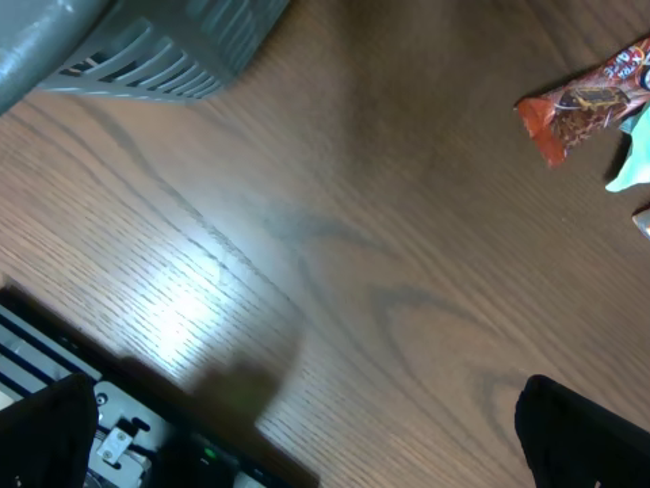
[request] How much distance separates the camera from the brown-red candy bar at (614, 88)? (Unit: cm) Format: JSON
[reply] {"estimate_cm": 30.6}
[request] Need depth of pixel (374, 317) from the camera. (Unit: cm) Format: JSON
[reply] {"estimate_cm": 34.6}
[request] Need depth of pixel (356, 42) from the camera. (Unit: cm) Format: JSON
[reply] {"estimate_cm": 31.3}
[request] Can you tell how far pixel (405, 126) is from the camera? (Unit: cm) Format: JSON
[reply] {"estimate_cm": 32.3}
[request] Depth reading at pixel (280, 385)? (Unit: cm) Format: JSON
[reply] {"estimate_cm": 35.3}
